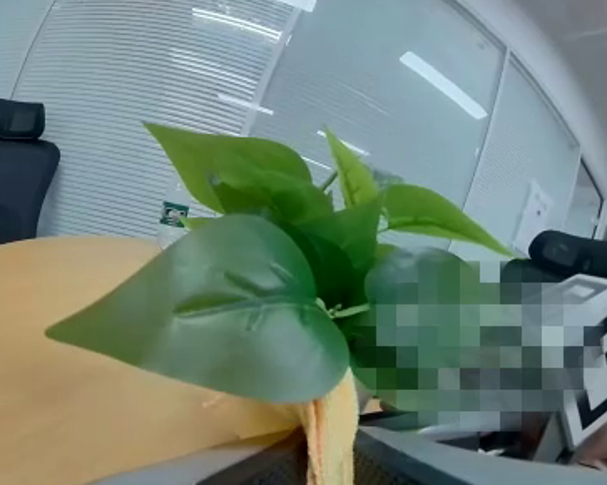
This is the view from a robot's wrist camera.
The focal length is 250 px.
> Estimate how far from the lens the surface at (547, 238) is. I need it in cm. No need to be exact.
71 cm.
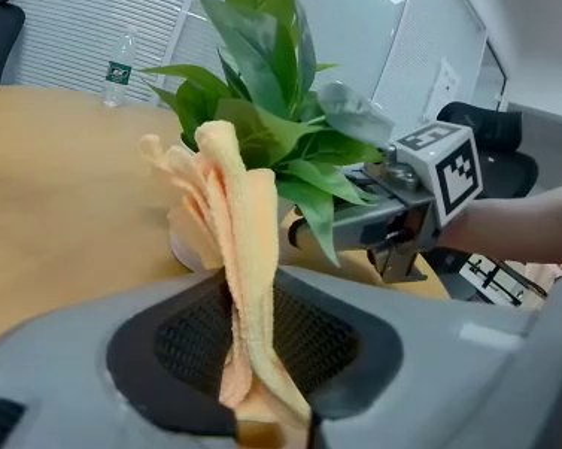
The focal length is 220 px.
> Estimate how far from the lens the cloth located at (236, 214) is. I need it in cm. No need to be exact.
9 cm.
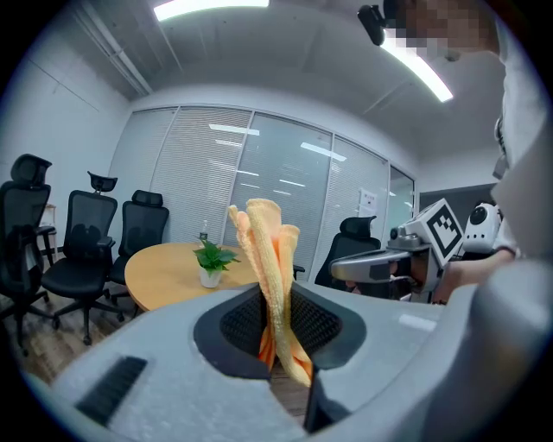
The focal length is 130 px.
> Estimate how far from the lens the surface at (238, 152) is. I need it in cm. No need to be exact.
142 cm.
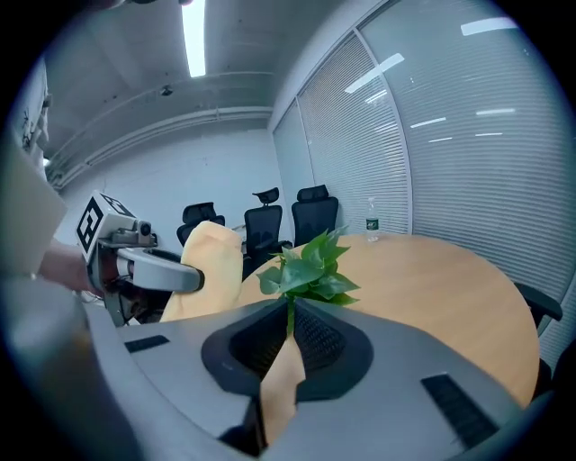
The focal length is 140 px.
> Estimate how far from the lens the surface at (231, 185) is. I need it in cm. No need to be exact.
242 cm.
